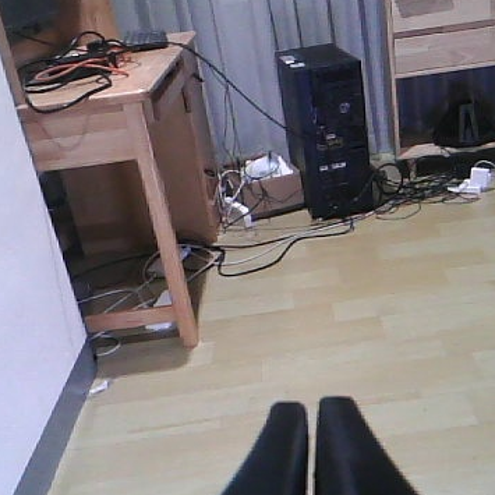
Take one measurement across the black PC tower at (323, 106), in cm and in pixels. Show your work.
Real size ≈ 71.7 cm
Edge pixels: (314, 44), (341, 216)
Apparent size = √((341 - 314)² + (216 - 44)²) = 174 px
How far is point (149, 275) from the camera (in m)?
2.430
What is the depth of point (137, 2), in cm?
302.3
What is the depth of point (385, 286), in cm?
215.7
